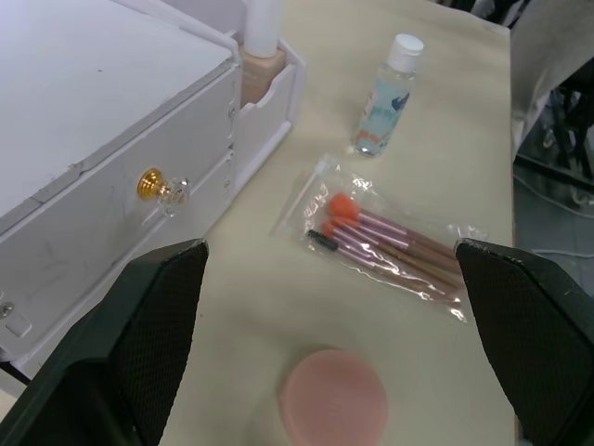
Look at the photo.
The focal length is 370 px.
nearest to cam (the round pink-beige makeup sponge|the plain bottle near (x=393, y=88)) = round pink-beige makeup sponge
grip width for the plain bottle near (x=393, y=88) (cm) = 3
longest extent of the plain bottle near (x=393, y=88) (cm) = 10
